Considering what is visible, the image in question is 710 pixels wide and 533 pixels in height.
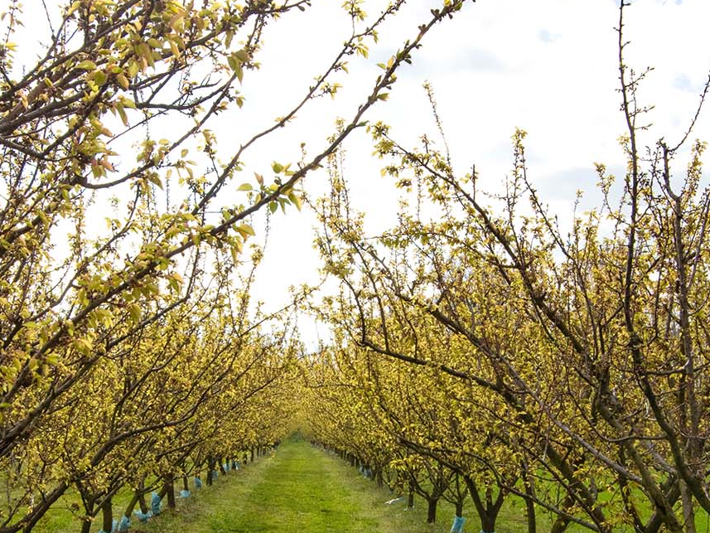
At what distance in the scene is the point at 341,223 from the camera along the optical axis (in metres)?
6.91

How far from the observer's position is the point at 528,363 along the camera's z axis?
8.87 m

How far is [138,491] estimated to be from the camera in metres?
16.2

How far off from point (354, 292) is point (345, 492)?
2548 centimetres

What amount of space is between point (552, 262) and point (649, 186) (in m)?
2.98

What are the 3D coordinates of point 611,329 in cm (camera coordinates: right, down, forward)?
(231, 59, 678)

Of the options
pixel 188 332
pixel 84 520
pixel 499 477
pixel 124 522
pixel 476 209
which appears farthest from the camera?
pixel 124 522

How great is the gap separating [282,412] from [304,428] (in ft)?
93.3

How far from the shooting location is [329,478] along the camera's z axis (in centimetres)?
3802

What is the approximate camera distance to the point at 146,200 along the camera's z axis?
6131 mm

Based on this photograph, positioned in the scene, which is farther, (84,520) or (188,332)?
(84,520)

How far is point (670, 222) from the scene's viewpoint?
6.18 meters

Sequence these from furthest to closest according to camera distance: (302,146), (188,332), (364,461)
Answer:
(364,461)
(188,332)
(302,146)

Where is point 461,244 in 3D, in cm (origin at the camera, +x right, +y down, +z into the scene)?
(85, -14, 613)

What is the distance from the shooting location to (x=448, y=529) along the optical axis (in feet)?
63.0

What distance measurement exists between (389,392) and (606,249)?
263 inches

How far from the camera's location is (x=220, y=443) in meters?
25.1

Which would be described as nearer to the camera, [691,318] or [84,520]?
[691,318]

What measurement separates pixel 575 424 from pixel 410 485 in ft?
52.2

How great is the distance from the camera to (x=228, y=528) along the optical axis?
18441 mm

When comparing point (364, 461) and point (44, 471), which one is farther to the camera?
point (364, 461)

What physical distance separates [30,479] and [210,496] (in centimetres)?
1563

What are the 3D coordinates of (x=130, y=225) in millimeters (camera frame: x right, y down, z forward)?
(-1703, -287, 5812)
